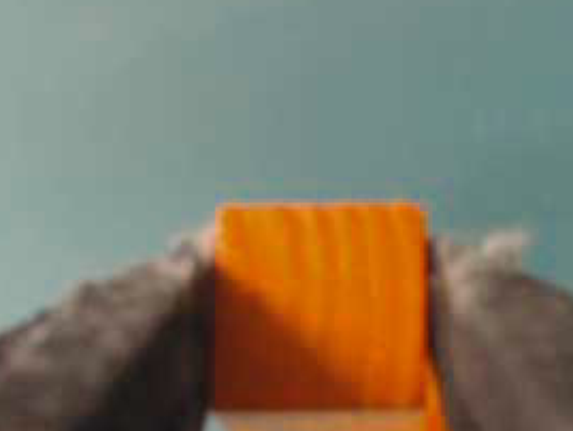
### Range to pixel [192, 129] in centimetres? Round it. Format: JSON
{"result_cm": 30}

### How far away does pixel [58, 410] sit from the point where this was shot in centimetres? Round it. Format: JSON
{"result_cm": 10}

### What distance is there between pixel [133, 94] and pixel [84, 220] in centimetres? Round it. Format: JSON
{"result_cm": 3}

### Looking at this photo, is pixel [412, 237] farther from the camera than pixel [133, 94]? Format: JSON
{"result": false}

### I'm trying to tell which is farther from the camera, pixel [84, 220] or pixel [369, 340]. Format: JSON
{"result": "pixel [84, 220]"}

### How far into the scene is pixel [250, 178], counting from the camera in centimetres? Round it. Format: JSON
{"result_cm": 29}

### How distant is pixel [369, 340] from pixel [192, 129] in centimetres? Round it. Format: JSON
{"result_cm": 17}

